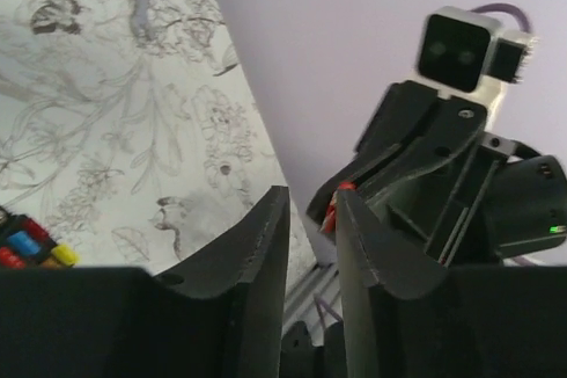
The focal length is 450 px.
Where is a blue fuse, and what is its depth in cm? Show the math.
Pixel: (19, 241)
Edges: (14, 234), (34, 254)
Apparent size = √((34 - 14)² + (254 - 234)²) = 28 px
Actual size ≈ 2.0 cm
Distance = focal length × actual size / apparent size = 450 × 2.0 / 28 = 32.1 cm
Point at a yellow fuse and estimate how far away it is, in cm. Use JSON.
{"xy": [63, 253], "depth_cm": 34.0}
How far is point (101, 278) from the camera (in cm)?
3.3
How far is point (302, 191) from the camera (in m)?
0.81
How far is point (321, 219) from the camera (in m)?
0.17
